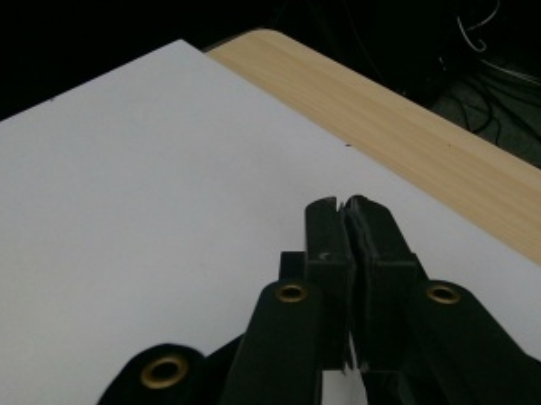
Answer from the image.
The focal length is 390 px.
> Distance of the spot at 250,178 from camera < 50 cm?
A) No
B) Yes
B)
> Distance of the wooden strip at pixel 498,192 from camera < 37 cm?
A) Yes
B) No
A)
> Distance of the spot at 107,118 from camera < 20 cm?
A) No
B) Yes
A)
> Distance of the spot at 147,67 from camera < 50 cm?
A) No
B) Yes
B)
